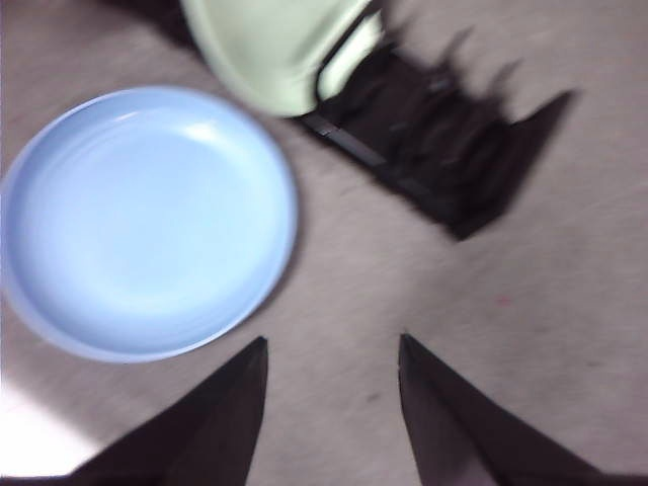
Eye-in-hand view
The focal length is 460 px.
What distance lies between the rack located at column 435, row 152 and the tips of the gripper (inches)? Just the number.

11.8

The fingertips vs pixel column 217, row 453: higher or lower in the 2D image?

Higher.

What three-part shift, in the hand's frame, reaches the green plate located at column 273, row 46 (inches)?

left by 1.8; up by 3.3; forward by 11.0

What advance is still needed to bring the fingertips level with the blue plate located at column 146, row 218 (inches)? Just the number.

8.9

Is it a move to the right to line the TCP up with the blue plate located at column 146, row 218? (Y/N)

N.

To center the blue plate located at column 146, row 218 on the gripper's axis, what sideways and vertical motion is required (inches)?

left by 5.6; down by 1.5

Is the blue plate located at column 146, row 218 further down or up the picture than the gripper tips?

Up.

